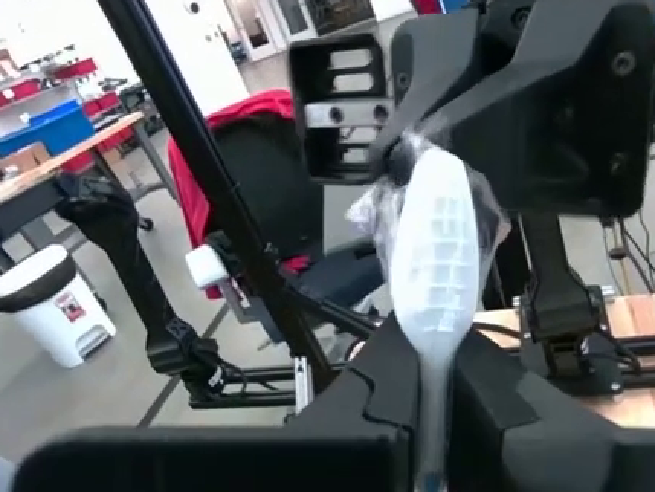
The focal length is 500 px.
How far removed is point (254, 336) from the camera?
7.991 feet

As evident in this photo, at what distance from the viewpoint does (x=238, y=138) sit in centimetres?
179.8

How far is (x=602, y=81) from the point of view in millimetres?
124

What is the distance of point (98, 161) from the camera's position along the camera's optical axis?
160.50 inches

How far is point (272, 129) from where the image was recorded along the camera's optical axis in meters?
1.788

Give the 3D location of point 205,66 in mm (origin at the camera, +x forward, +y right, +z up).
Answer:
(4377, -1044, 1551)

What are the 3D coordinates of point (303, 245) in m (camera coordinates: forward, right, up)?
(1.837, -0.085, 0.003)

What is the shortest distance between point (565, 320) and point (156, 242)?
393.8cm

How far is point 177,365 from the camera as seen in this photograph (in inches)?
33.89

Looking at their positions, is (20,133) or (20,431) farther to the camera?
(20,133)

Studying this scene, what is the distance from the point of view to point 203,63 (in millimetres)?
4366

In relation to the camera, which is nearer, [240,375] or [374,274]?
[240,375]

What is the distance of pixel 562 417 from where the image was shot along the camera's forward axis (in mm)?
58

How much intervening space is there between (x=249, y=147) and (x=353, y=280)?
627 millimetres

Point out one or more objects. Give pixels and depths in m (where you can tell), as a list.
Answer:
- clear wrapper (431, 248)
- wrapped toothbrush (431, 324): 0.082 m

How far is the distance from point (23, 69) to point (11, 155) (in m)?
2.240

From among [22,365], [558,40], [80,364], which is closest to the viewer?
[558,40]
